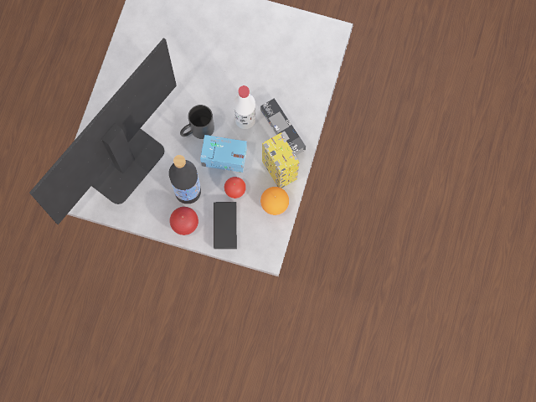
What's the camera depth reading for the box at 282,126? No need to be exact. 9 feet
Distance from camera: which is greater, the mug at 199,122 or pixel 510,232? pixel 510,232
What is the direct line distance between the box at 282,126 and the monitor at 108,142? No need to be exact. 2 feet
